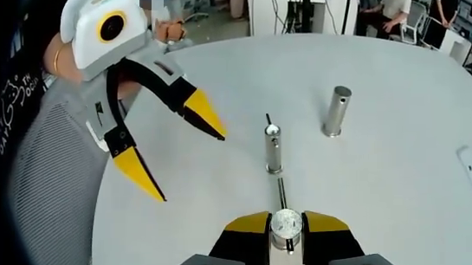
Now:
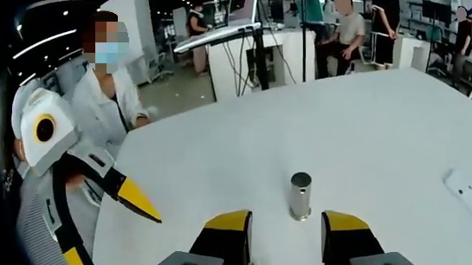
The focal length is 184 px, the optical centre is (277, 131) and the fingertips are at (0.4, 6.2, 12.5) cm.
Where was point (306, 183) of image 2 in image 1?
[347, 94]
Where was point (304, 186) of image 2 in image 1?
[344, 96]
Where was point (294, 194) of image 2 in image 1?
[332, 105]
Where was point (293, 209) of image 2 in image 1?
[326, 123]
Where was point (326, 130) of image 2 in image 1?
[362, 75]
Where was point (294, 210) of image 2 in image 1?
[327, 123]
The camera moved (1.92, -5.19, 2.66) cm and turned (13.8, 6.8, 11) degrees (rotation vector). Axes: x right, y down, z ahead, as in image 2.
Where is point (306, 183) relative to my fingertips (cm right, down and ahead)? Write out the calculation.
In image 1: (347, 94)
Lens distortion: too large to triangulate
Depth by eye ≈ 16.5 cm
Right of the camera ≈ 2.7 cm
Down from the camera ≈ 4.9 cm
From the fingertips = (right, down, depth) − fingertips = (2.7, 4.9, 16.5) − (0.4, 6.2, 12.5) = (2.3, -1.3, 4.0) cm
Between the fingers? no
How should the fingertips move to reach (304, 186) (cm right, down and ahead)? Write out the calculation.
In image 1: (344, 96)
Lens distortion: too large to triangulate
Depth by eye ≈ 16.3 cm
Right of the camera ≈ 2.5 cm
Down from the camera ≈ 5.1 cm
From the fingertips = (right, down, depth) − fingertips = (2.5, 5.1, 16.3) − (0.4, 6.2, 12.5) = (2.1, -1.1, 3.8) cm
Between the fingers? no
